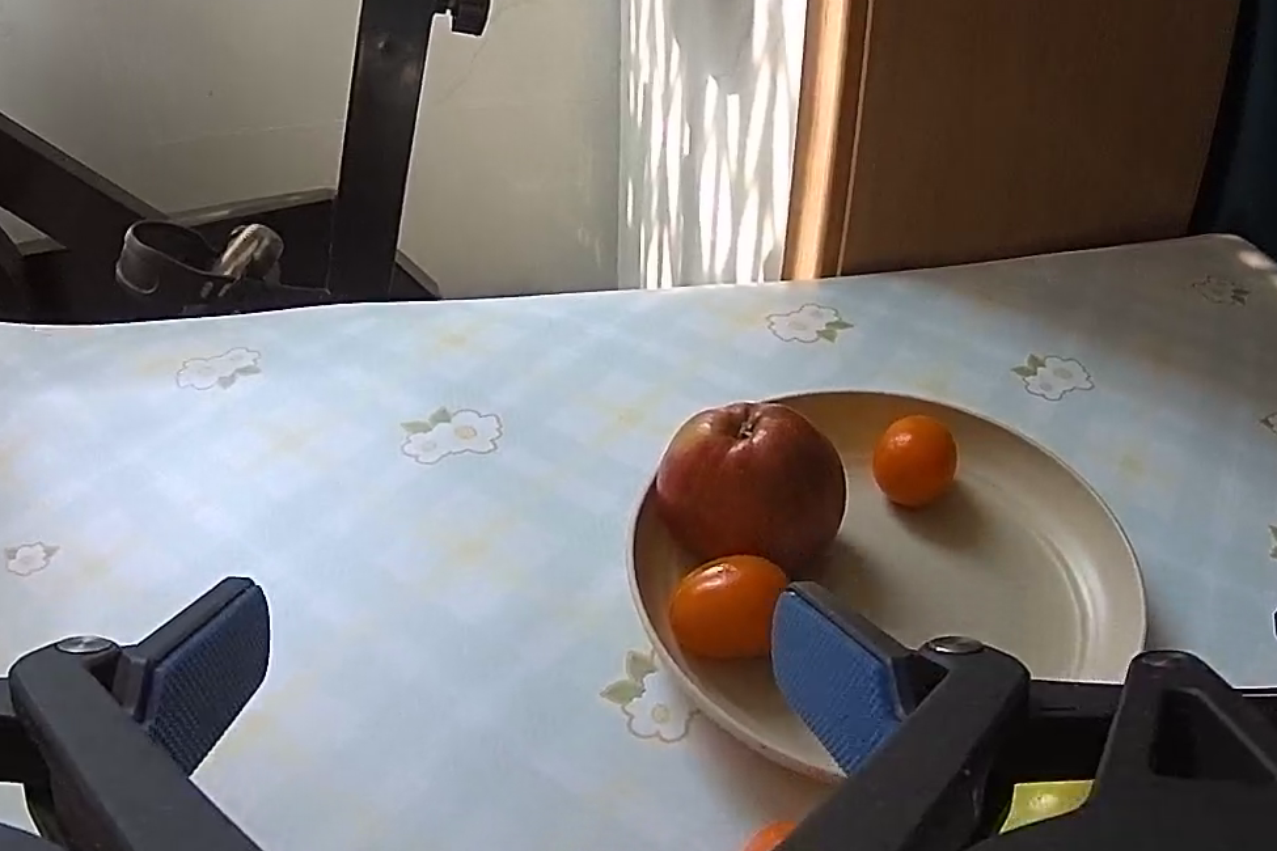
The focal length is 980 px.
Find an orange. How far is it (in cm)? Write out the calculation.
Location: (719, 609)
Endpoints: (710, 658), (739, 555)
Size in pixels = sqrt((739 - 710)^2 + (658 - 555)^2) = 107 px
Physical size: about 3.6 cm
Distance from the camera = focal length * physical size / size in pixels = 980 * 3.6 / 107 = 33.0 cm
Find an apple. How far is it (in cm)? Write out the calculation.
Location: (748, 479)
Endpoints: (661, 463), (845, 503)
Size in pixels = sqrt((845 - 661)^2 + (503 - 463)^2) = 188 px
Physical size: about 6.9 cm
Distance from the camera = focal length * physical size / size in pixels = 980 * 6.9 / 188 = 36.0 cm
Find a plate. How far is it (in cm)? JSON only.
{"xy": [1018, 562], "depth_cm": 34.5}
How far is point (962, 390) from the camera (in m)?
0.45
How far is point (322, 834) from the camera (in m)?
0.27
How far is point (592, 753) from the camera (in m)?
0.30
